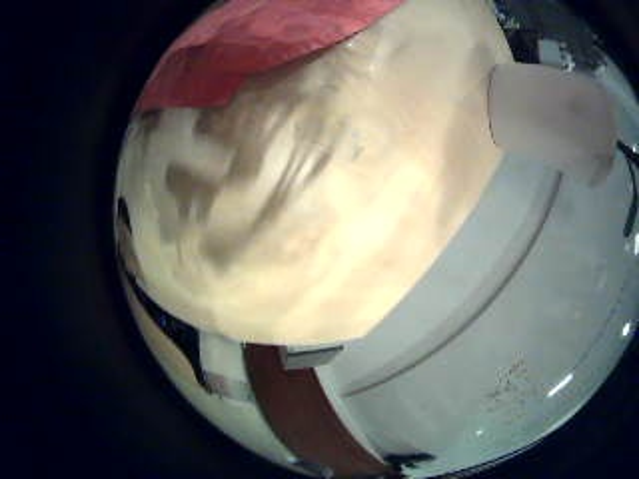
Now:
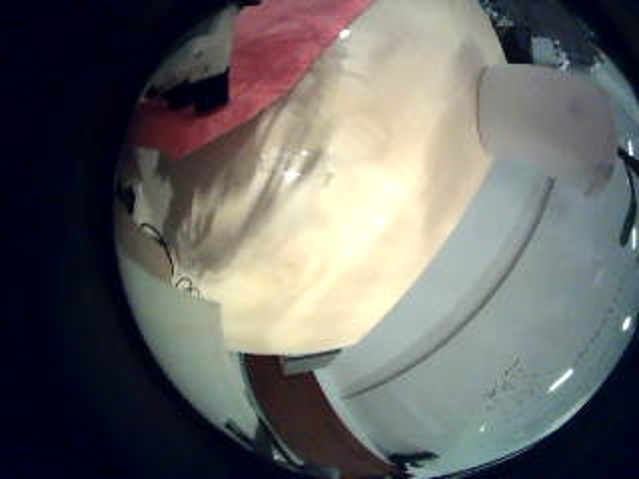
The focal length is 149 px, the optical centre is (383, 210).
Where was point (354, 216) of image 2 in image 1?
[369, 203]
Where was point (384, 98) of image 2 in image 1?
[401, 91]
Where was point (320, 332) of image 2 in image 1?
[327, 322]
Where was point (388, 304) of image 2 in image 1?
[396, 297]
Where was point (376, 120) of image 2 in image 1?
[394, 111]
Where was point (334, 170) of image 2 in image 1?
[353, 157]
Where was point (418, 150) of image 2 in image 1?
[432, 142]
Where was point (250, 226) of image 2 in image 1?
[268, 209]
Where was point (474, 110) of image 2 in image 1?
[485, 107]
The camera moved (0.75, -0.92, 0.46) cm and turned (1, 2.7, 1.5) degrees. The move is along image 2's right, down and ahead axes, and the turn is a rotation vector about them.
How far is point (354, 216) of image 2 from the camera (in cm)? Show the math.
Same point in image 1: (369, 203)
Lens distortion: small
Without the rotation = (369, 203) rotated by (-1, -2.7, -1.5) degrees = (362, 206)
Parallax in y = 206 - 216 = -10 px
Pixels from centre = 206 - 210 = -4 px
Depth = (focal length · move down - pixels from centre · move ahead) / parallax = (149 · (-0.92) - (-4) · 0.46) / (-10) = (-137.08 - (-1.84)) / (-10) = -135.24 / (-10) = 13.5 cm
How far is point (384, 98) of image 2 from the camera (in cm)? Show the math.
Same point in image 1: (401, 91)
Lens distortion: too large to triangulate
Estimated depth ≈ 10.6 cm
